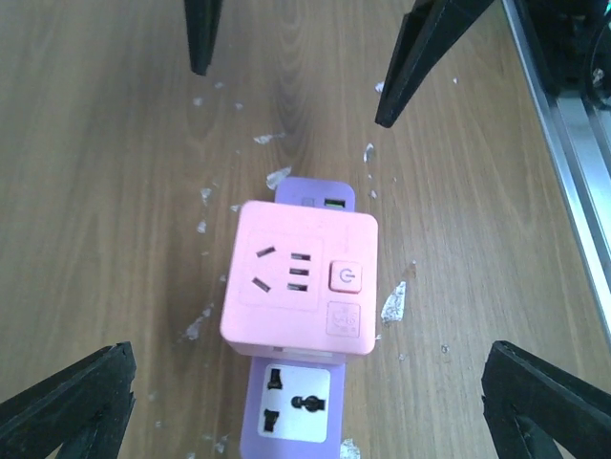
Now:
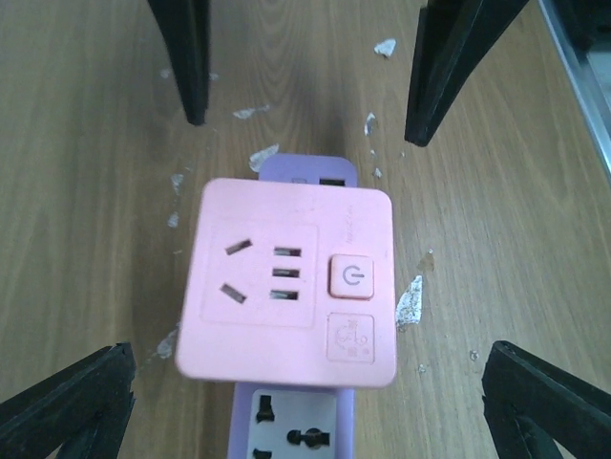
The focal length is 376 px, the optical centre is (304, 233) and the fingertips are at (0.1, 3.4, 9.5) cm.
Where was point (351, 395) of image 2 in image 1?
[342, 373]
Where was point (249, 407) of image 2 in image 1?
[262, 378]
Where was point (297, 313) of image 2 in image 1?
[306, 300]
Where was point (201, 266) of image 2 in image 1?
[239, 264]
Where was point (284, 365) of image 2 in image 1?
[295, 335]
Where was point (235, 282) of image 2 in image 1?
[262, 277]
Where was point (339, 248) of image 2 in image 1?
[338, 255]
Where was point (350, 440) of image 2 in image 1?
[340, 407]
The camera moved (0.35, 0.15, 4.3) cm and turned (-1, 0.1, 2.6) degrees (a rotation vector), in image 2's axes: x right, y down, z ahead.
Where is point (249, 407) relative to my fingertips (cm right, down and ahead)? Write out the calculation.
In image 1: (262, 378)
Lens distortion: small
Without the rotation = (262, 378) rotated by (1, -0.1, -2.6) degrees = (268, 372)
Parallax in y = 372 − 407 = -35 px
Pixels from centre = 372 − 233 = 139 px
Depth = (focal length × move down − pixels from centre × move ahead) / parallax = (376 × 0.15 − 139 × 4.3) / (-35) = (56.4 − 597.7) / (-35) = -541.3 / (-35) = 15.5 cm
Right of the camera = (x − centre x) × depth / focal length = (249 − 304) × 15.5 / 376 = -2.3 cm
Down from the camera = (y − centre y) × depth / focal length = (407 − 233) × 15.5 / 376 = 7.2 cm
From the fingertips = (right, down, depth) − fingertips = (-2.3, 7.2, 15.5) − (0.1, 3.4, 9.5) = (-2.4, 3.8, 6.0) cm
Would closing now pinch that exact spot? no
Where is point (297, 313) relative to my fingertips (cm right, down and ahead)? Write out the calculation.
In image 1: (306, 300)
Lens distortion: small
Without the rotation = (306, 300) rotated by (1, -0.1, -2.6) degrees = (308, 293)
Parallax in y = 293 − 313 = -20 px
Pixels from centre = 293 − 233 = 60 px
Depth = (focal length × move down − pixels from centre × move ahead) / parallax = (376 × 0.15 − 60 × 4.3) / (-20) = (56.4 − 258) / (-20) = -201.6 / (-20) = 10.1 cm
Right of the camera = (x − centre x) × depth / focal length = (297 − 304) × 10.1 / 376 = -0.2 cm
Down from the camera = (y − centre y) × depth / focal length = (313 − 233) × 10.1 / 376 = 2.1 cm
From the fingertips = (right, down, depth) − fingertips = (-0.2, 2.1, 10.1) − (0.1, 3.4, 9.5) = (-0.3, -1.3, 0.6) cm
Would closing now pinch that exact spot? maybe
